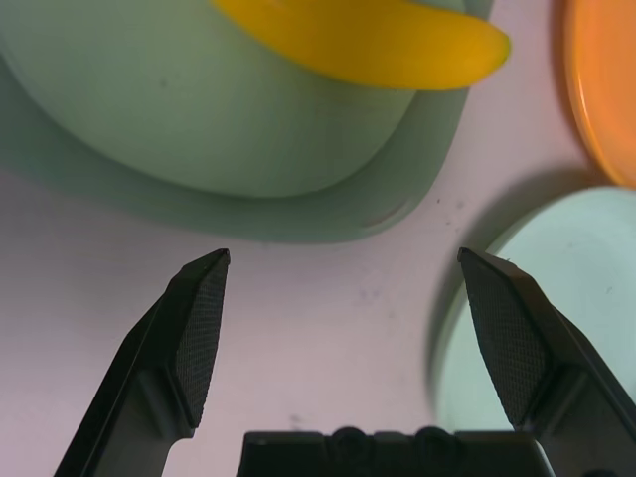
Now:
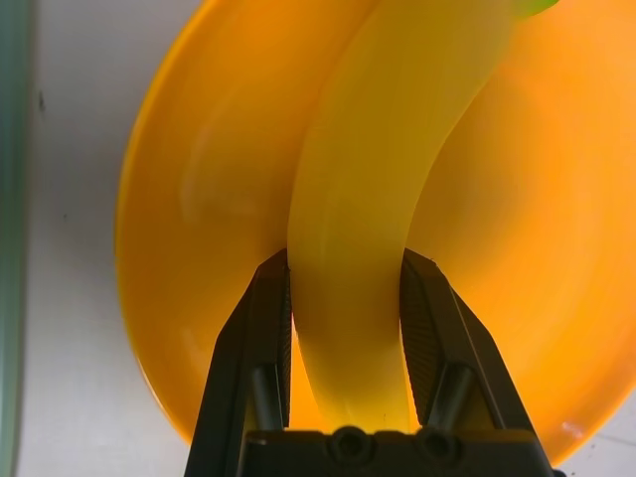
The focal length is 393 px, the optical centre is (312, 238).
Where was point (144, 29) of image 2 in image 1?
out of view
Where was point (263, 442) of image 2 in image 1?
on the gripper
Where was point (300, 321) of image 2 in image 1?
out of view
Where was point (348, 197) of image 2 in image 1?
out of view
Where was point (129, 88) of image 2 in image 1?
out of view
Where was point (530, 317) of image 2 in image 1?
out of view
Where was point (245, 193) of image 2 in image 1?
out of view
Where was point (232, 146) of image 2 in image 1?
out of view
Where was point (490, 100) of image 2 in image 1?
out of view
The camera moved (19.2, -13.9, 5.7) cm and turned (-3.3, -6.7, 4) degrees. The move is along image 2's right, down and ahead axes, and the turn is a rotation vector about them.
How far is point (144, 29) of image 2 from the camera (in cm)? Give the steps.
Same point in image 1: out of view, so can't triangulate
Depth by eye ≈ 11.5 cm
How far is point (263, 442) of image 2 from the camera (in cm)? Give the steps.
Same point in image 1: it moves with the camera, so can't triangulate
Depth by eye ≈ 6.1 cm
